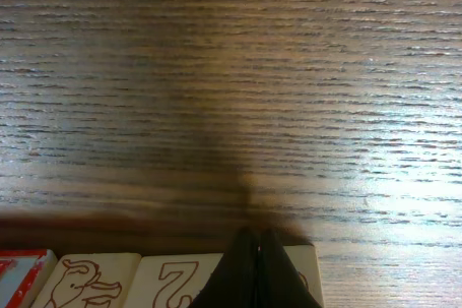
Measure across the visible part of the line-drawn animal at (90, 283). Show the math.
Real span ≈ 2.1 cm
Opposite edges: (56, 283), (120, 283)
Span in pixels = 120 - 56 = 64 px
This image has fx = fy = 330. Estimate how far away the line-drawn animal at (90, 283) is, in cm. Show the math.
Distance from the camera = focal length × real span / span in pixels = 330 × 2.1 / 64 = 10.8 cm
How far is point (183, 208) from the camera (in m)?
0.103
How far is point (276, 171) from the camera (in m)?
0.094
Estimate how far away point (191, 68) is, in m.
0.079
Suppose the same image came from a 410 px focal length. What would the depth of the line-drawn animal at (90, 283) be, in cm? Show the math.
Distance from the camera = focal length × real span / span in pixels = 410 × 2.1 / 64 = 13.5 cm
